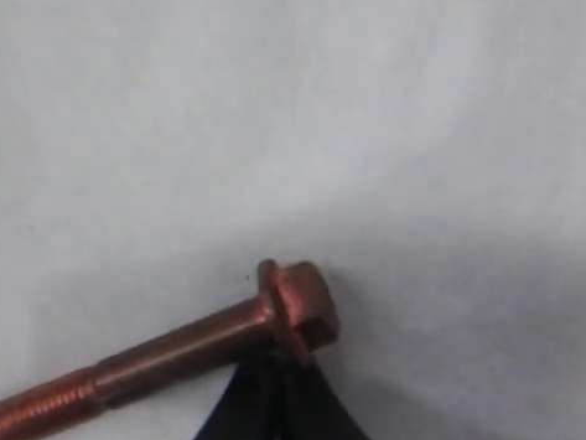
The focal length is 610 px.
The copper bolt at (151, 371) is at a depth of 4.3 inches.
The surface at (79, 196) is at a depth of 4.7 inches.
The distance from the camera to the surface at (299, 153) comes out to 4.6 inches.
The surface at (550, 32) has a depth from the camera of 4.5 inches.
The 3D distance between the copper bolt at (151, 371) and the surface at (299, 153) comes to 1.9 inches.
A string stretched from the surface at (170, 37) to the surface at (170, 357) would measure 2.3 inches.
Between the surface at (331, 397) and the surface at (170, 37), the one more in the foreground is the surface at (331, 397).
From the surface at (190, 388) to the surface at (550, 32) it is 3.9 inches.
